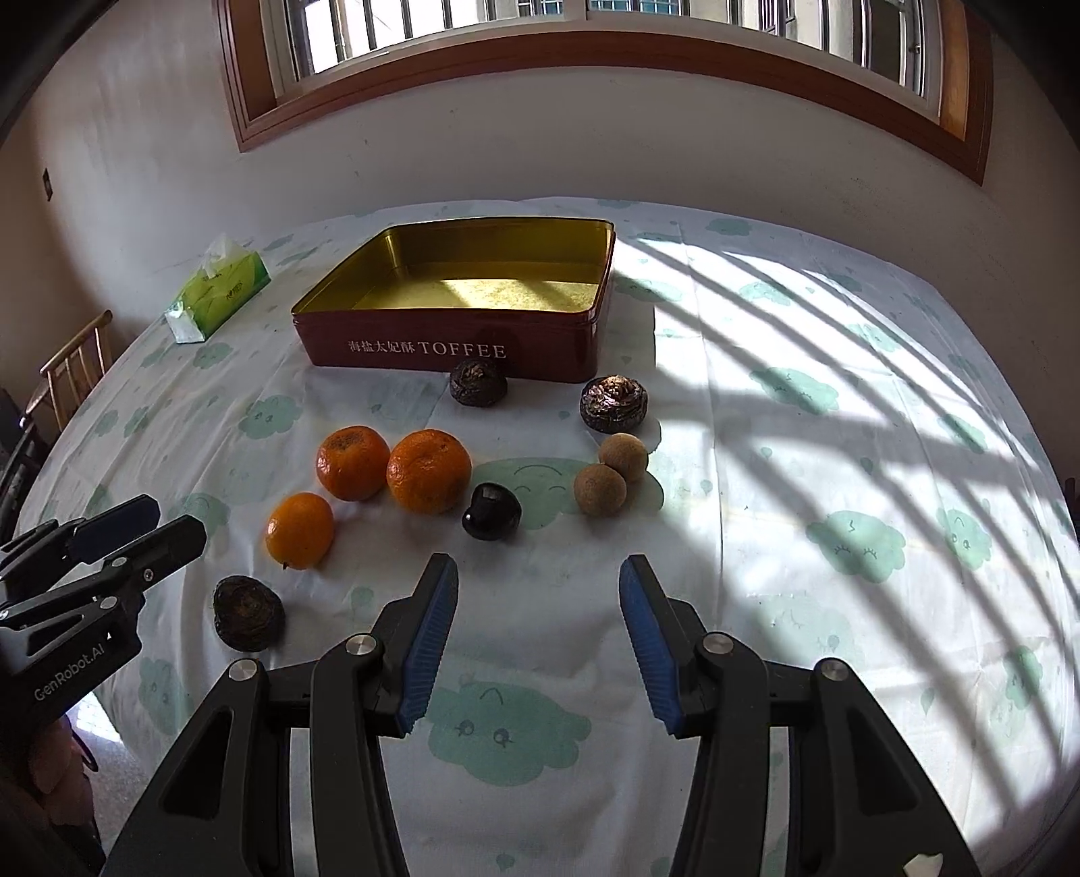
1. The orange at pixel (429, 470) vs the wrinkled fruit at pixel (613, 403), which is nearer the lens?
The orange
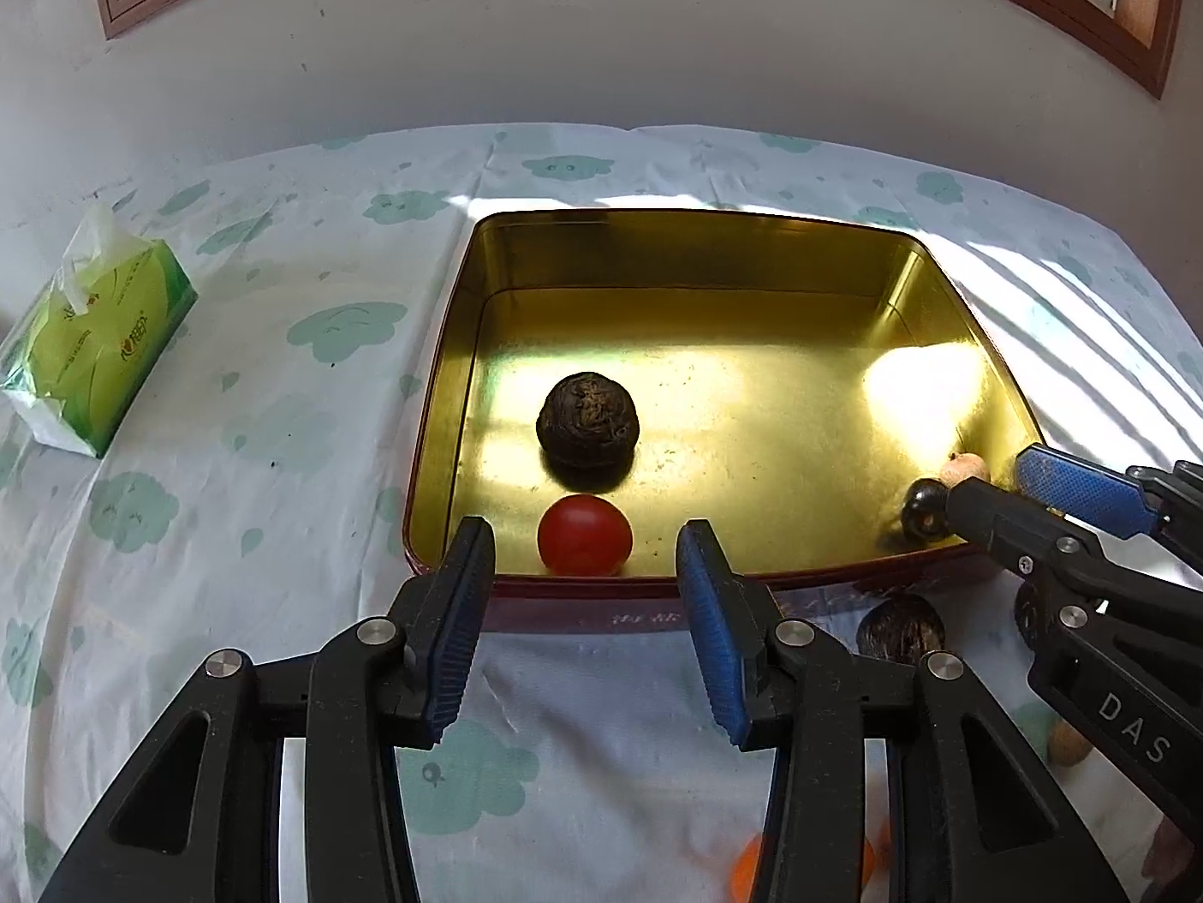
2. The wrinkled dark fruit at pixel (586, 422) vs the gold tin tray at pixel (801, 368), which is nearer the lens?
The wrinkled dark fruit
